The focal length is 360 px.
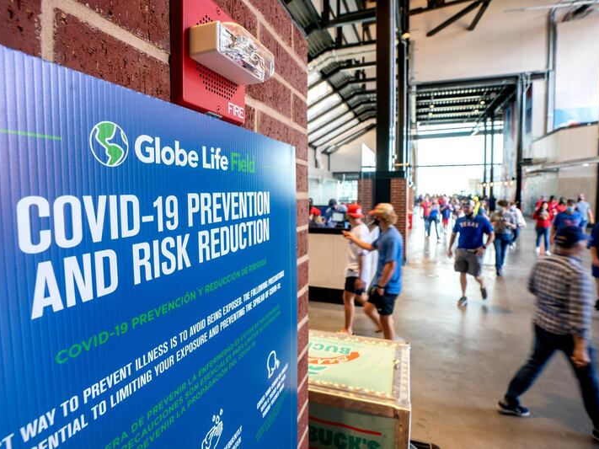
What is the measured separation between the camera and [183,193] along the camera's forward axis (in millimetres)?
726

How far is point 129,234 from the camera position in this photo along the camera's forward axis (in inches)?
23.4

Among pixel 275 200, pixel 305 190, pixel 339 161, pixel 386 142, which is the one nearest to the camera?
pixel 275 200

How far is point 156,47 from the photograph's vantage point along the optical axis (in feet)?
2.40

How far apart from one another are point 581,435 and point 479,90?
26.7m

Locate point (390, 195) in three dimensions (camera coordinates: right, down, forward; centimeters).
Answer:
(225, -71, 881)

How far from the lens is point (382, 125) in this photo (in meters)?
8.58

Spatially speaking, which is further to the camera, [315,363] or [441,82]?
[441,82]

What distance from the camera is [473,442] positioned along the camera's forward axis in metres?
2.76

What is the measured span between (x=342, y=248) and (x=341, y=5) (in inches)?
432

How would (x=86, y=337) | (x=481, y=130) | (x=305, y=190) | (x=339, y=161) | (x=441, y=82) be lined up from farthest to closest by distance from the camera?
(x=481, y=130) → (x=339, y=161) → (x=441, y=82) → (x=305, y=190) → (x=86, y=337)

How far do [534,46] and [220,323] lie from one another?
2322 centimetres

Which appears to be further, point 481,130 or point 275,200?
point 481,130

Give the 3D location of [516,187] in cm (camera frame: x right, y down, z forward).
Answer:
(1222, -209, 2009)

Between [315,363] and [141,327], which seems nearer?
[141,327]

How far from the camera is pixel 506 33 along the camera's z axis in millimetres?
18081

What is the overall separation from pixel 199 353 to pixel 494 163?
37.4 metres

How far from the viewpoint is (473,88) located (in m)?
21.8

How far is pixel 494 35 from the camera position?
59.4 ft

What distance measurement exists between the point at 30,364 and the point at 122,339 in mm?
150

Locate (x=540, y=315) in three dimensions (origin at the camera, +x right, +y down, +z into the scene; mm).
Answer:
(1992, 752, 2939)

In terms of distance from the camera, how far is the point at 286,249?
1.25m

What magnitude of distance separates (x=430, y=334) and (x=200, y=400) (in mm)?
4644
